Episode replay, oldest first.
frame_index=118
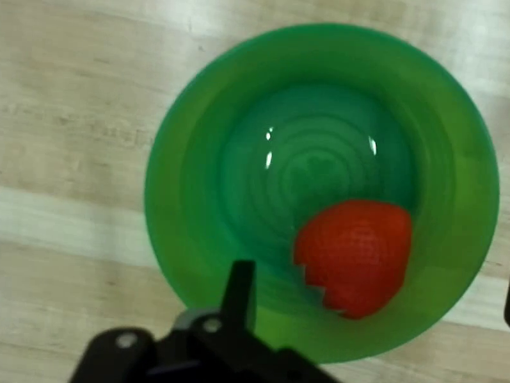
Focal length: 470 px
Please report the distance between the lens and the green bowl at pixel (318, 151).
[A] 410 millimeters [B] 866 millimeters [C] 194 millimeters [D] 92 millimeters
[C] 194 millimeters
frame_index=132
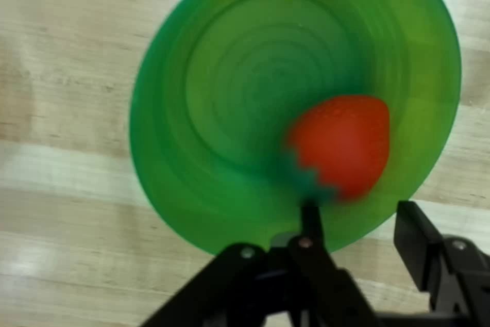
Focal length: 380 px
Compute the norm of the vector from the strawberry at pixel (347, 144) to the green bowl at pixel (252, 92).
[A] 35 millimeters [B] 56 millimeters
[B] 56 millimeters
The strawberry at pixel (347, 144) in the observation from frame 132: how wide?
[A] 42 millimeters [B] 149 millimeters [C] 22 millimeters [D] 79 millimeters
[A] 42 millimeters
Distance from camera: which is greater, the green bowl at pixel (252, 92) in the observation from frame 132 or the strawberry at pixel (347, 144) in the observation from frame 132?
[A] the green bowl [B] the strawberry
[A] the green bowl
